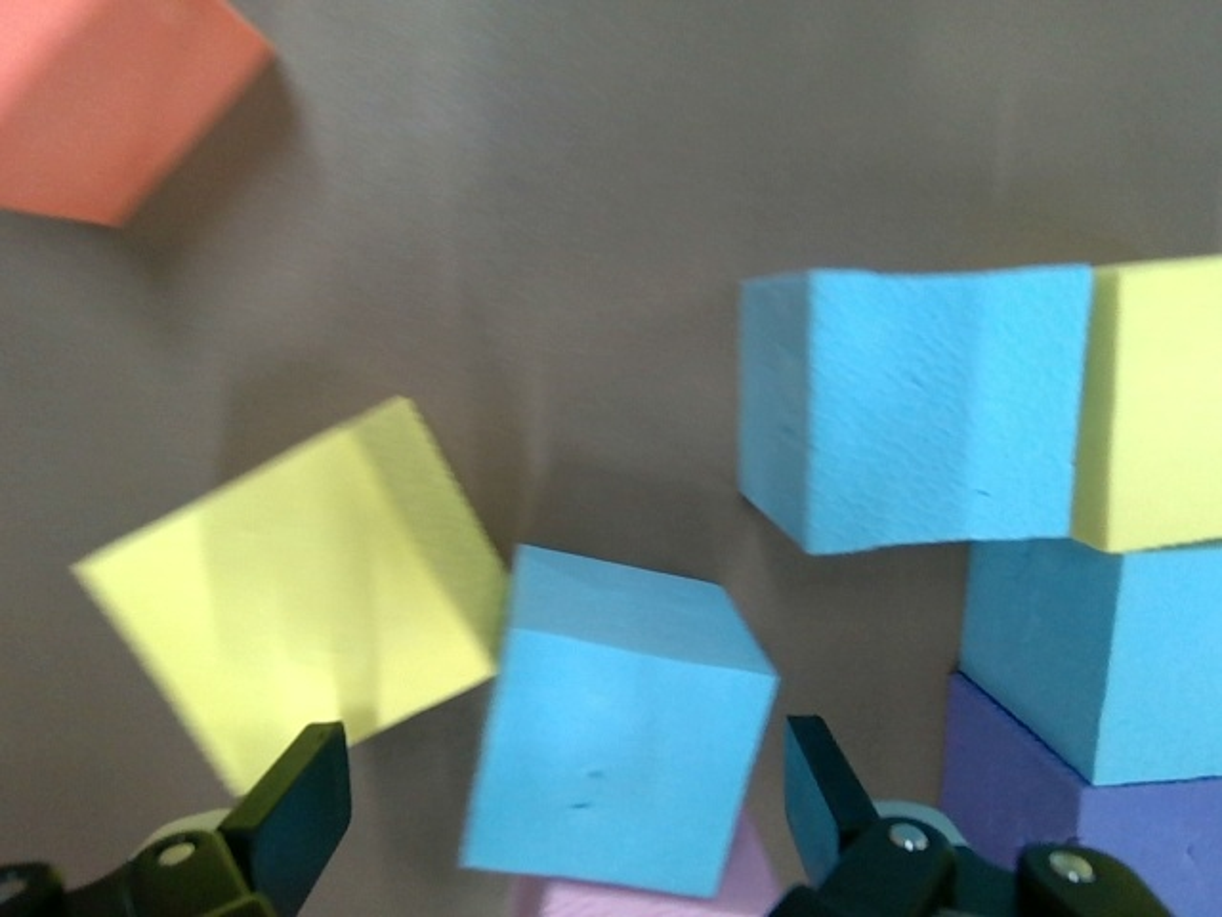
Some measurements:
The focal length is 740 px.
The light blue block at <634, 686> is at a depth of 16.0 cm.
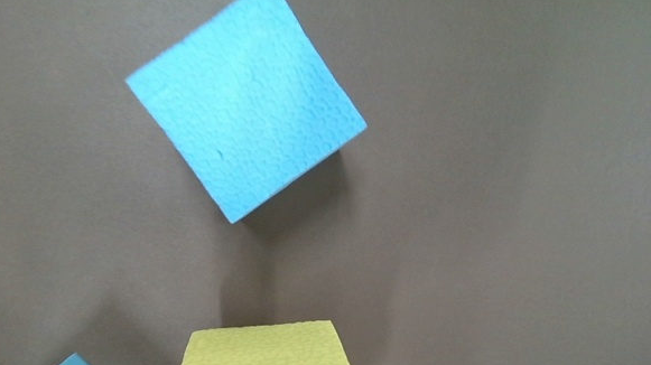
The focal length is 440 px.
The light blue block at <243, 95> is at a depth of 14.5 cm.
